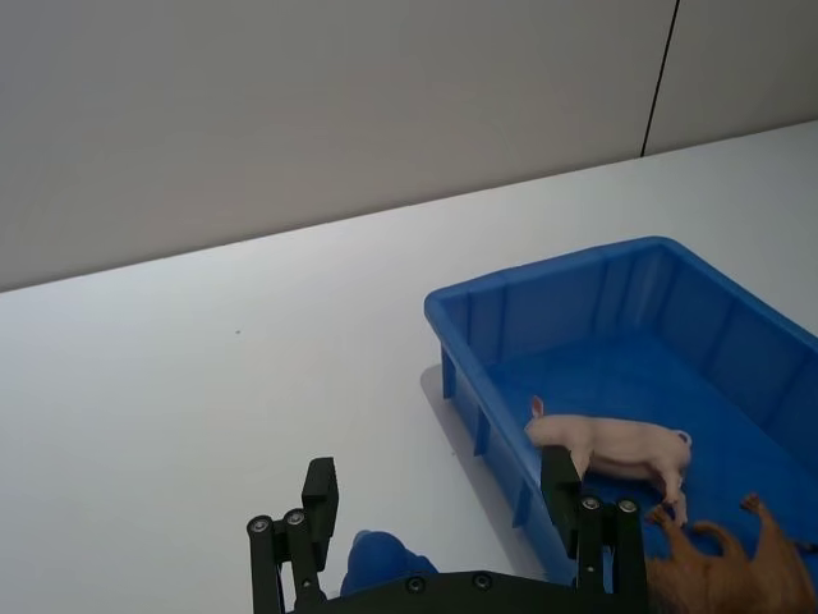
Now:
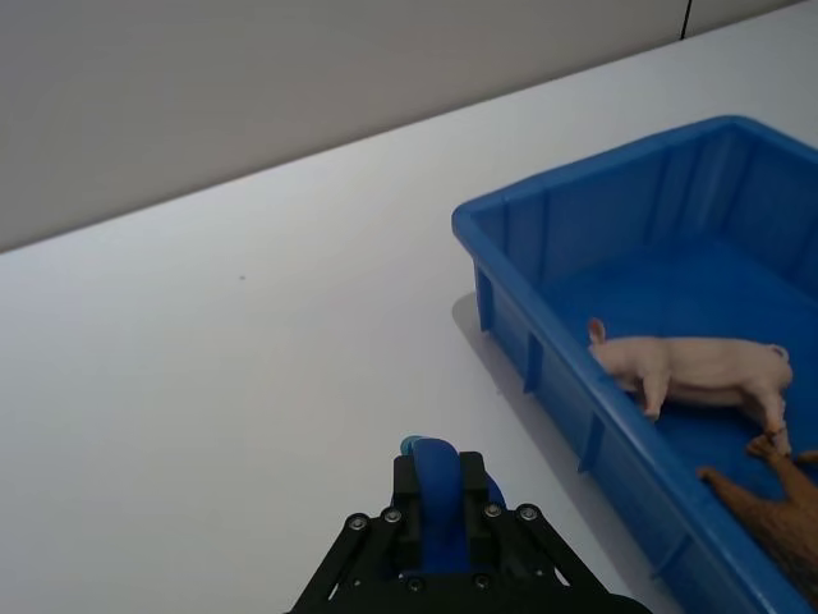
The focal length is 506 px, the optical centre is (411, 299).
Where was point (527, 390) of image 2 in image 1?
[476, 454]
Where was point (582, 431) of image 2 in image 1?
[516, 491]
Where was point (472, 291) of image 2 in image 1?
[438, 362]
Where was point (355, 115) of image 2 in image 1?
[351, 195]
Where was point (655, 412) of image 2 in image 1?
[578, 480]
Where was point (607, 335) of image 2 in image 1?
[545, 412]
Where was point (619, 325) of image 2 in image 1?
[559, 402]
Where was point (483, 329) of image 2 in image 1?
[445, 397]
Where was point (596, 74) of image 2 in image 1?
[565, 179]
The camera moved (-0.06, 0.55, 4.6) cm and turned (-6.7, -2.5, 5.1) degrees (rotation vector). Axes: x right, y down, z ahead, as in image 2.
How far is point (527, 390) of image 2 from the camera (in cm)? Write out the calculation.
Same point in image 1: (476, 454)
Lens distortion: small
With the camera's turn undone = (476, 454) rotated by (6.7, 2.5, -5.1) degrees = (507, 385)
Parallax in x = 507 - 527 = -20 px
Pixels from centre = 507 - 411 = 96 px
Depth = (focal length * move right - pixels from centre * move ahead) / parallax = (506 * (-0.06) - 96 * 4.6) / (-20) = (-30.36 - 441.6) / (-20) = -471.96 / (-20) = 23.6 cm
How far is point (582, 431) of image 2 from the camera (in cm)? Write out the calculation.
Same point in image 1: (516, 491)
Lens distortion: small
With the camera's turn undone = (516, 491) rotated by (6.7, 2.5, -5.1) degrees = (549, 417)
Parallax in x = 549 - 582 = -33 px
Pixels from centre = 549 - 411 = 138 px
Depth = (focal length * move right - pixels from centre * move ahead) / parallax = (506 * (-0.06) - 138 * 4.6) / (-33) = (-30.36 - 634.8) / (-33) = -665.16 / (-33) = 20.2 cm
